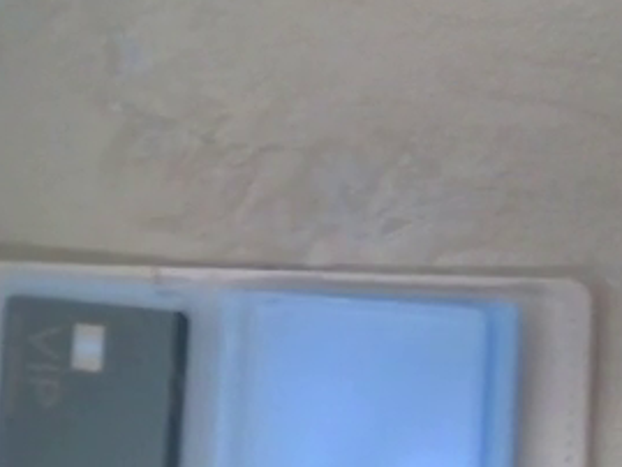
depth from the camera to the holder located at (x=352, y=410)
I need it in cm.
Around 19 centimeters.
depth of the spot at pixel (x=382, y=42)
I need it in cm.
Around 20 centimeters.
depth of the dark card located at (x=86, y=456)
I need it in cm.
Around 22 centimeters.
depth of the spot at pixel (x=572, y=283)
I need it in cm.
Around 18 centimeters.
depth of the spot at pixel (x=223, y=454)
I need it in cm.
Around 20 centimeters.
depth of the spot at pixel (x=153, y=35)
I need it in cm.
Around 23 centimeters.
